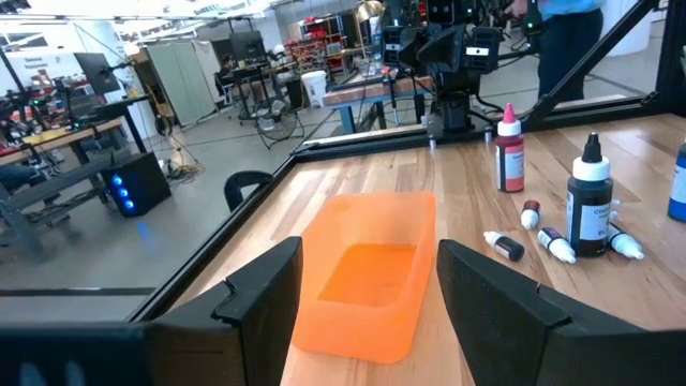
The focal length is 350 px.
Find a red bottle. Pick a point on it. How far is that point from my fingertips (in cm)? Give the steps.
Where the fingertips would meet: pixel (377, 256), depth ≈ 11.0 cm
Red bottle: pixel (509, 150), depth ≈ 45.7 cm
Ahead = object depth - fingertip depth = 45.7 - 11.0 = 34.7 cm
Right of the fingertips ≈ 20.7 cm
Down from the fingertips ≈ -7.9 cm
Straight-line distance = √(ahead² + right² + down²) = √(34.7² + 20.7² + (-7.9)²) = 41.2 cm
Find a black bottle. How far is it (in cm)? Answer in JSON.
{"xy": [588, 204], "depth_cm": 31.1}
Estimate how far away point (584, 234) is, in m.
0.323
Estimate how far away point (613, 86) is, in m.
2.719
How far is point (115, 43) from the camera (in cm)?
438.9
